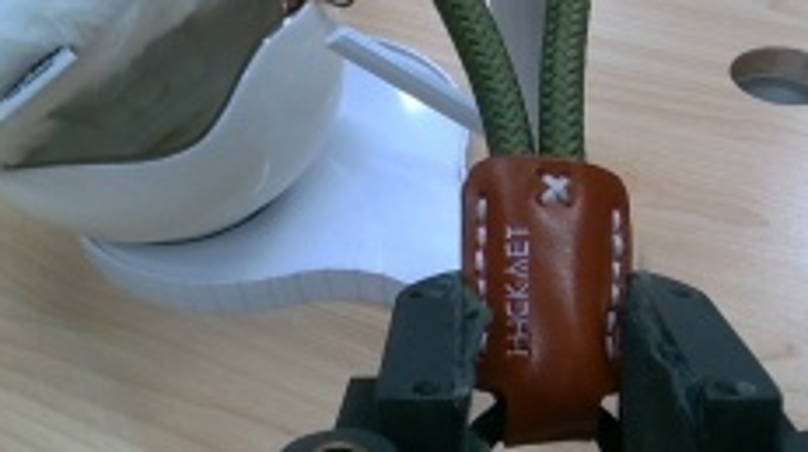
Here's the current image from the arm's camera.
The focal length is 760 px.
In which direction, right or left, would the white fluffy pouch travel across the frame if it were brought toward the middle? Return JSON.

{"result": "right"}

Would a gripper moving from the brown leather tag @ (543, 226) to the white fluffy pouch need to go rightward in the frame? Return JSON.

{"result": "no"}

Using top-left origin pixel coordinates, which of the brown leather tag @ (543, 226) or the white fluffy pouch has the minimum vertical coordinate? Return JSON.

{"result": "the white fluffy pouch"}

